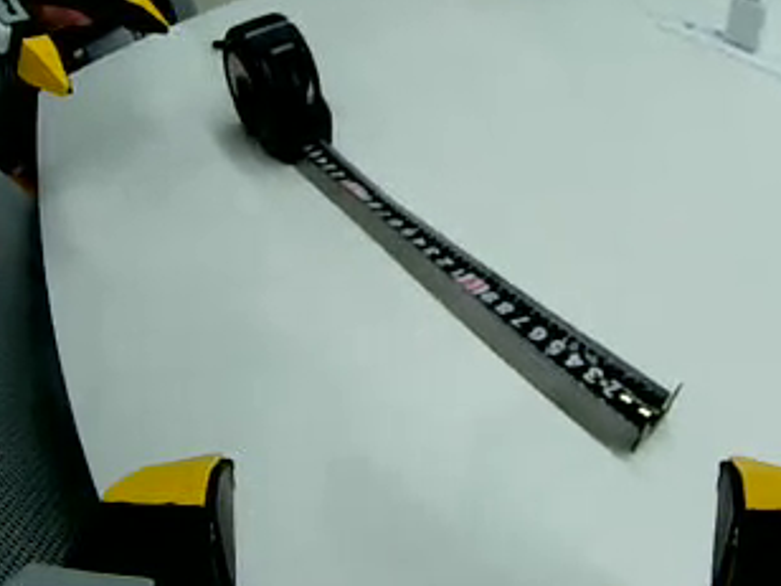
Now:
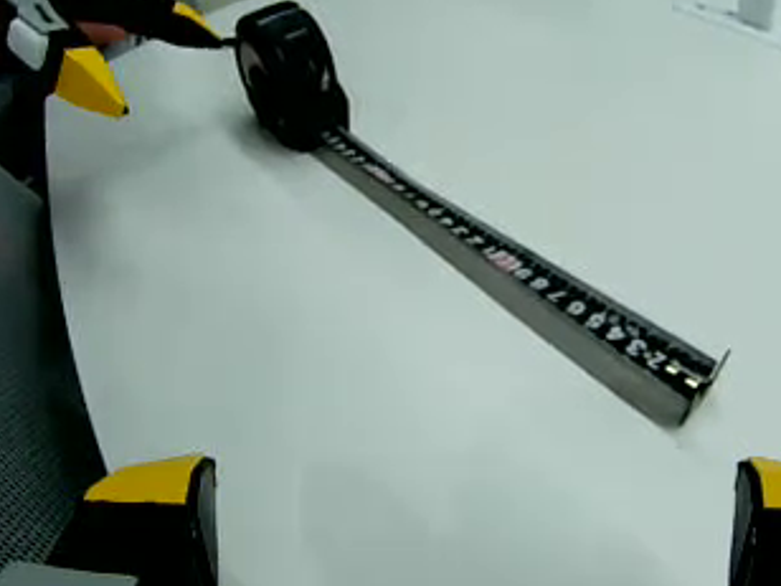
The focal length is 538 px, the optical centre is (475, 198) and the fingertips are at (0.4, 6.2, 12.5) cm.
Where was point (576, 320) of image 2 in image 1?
[537, 346]
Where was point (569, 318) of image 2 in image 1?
[530, 344]
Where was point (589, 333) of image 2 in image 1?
[549, 360]
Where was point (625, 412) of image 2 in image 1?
[581, 437]
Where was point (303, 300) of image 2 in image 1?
[280, 312]
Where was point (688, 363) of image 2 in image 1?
[641, 393]
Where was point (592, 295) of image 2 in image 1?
[553, 322]
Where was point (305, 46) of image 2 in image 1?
[290, 61]
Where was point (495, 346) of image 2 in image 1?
[460, 367]
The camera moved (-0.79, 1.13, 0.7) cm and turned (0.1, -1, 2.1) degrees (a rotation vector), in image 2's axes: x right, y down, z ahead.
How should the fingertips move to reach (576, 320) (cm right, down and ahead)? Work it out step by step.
Same point in image 1: (537, 346)
Lens distortion: small
With the camera's turn undone = (537, 346) rotated by (-0.1, 1, -2.1) degrees = (552, 345)
Disparity in y = 345 − 320 = 25 px
Pixels from centre = 345 − 198 = 147 px
Depth = (focal length × move down − pixels from centre × move ahead) / disparity = (538 × 1.13 − 147 × 0.7) / 25 = (607.94 − 102.9) / 25 = 505.04 / 25 = 20.2 cm
Right of the camera ≈ 3.9 cm
Down from the camera ≈ 4.7 cm
Offset = (right, down, depth) − fingertips = (3.9, 4.7, 20.2) − (0.4, 6.2, 12.5) = (3.5, -1.5, 7.7) cm
Would closing now pinch that exact spot? no
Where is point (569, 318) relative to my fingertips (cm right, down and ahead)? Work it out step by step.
Same point in image 1: (530, 344)
Lens distortion: small
With the camera's turn undone = (530, 344) rotated by (-0.1, 1, -2.1) degrees = (545, 343)
Disparity in y = 343 − 318 = 25 px
Pixels from centre = 343 − 198 = 145 px
Depth = (focal length × move down − pixels from centre × move ahead) / disparity = (538 × 1.13 − 145 × 0.7) / 25 = (607.94 − 101.5) / 25 = 506.44 / 25 = 20.3 cm
Right of the camera = (x − centre x) × depth / focal length = (569 − 475) × 20.3 / 538 = 3.5 cm
Down from the camera = (y − centre y) × depth / focal length = (318 − 198) × 20.3 / 538 = 4.5 cm
Offset = (right, down, depth) − fingertips = (3.5, 4.5, 20.3) − (0.4, 6.2, 12.5) = (3.1, -1.7, 7.8) cm
Would closing now pinch that exact spot? no
